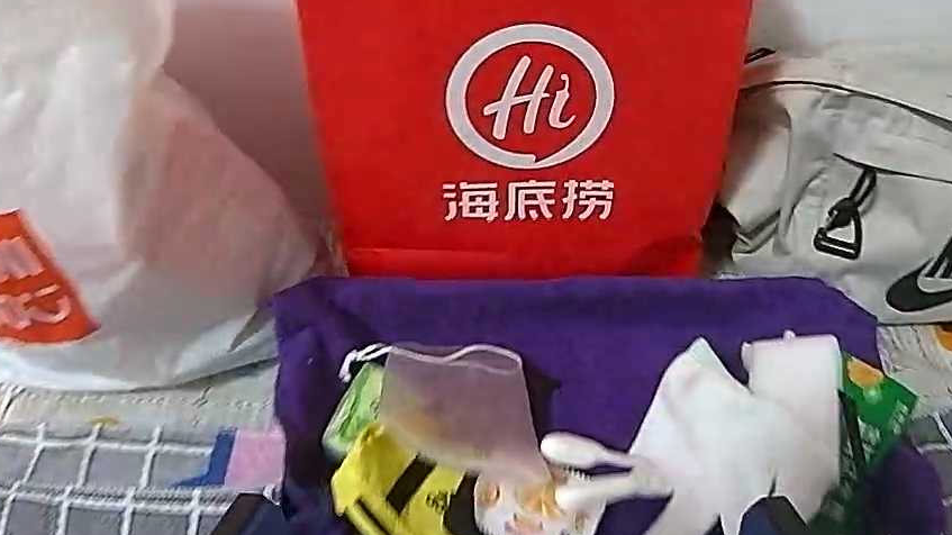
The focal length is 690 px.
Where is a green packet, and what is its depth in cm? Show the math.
Location: (357, 391)
Edge pixels: (332, 456), (382, 367)
Apparent span = sqrt((382 - 332)^2 + (456 - 367)^2) = 102 px
Real span ≈ 5.6 cm
Depth = focal length * real span / apparent span = 690 * 5.6 / 102 = 37.9 cm
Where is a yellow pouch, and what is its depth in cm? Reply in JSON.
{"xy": [408, 507], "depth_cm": 31.1}
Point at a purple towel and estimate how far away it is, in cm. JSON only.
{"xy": [595, 339], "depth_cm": 42.7}
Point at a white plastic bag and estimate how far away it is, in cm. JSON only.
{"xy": [89, 228], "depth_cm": 26.8}
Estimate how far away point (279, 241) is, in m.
0.39
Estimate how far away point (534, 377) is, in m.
0.41
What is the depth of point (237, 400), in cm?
39.3
